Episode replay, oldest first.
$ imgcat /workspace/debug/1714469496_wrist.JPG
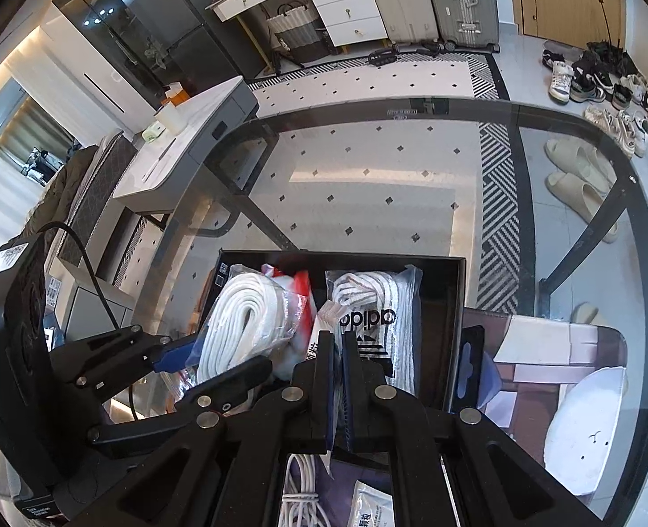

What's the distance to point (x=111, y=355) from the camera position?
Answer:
about 12.5 cm
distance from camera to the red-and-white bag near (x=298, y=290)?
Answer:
about 16.7 cm
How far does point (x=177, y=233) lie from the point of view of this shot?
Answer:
about 41.4 cm
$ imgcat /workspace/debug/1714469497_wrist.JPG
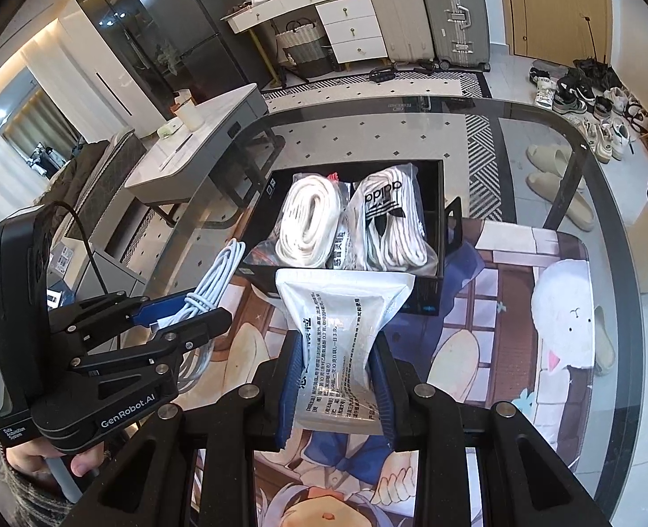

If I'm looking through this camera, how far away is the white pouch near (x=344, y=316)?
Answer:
about 11.9 cm
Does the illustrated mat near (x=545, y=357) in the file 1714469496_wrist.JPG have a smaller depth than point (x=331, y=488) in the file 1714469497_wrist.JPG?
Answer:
yep
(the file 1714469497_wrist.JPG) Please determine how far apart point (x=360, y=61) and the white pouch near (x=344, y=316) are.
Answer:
about 193.5 cm
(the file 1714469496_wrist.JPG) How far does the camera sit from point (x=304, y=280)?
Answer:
about 17.4 cm
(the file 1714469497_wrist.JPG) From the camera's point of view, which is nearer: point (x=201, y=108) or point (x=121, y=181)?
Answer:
point (x=201, y=108)
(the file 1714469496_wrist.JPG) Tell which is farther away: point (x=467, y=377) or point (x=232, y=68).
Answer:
point (x=232, y=68)
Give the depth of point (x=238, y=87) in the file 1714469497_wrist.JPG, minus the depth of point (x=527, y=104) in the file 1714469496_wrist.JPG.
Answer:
153.5 cm
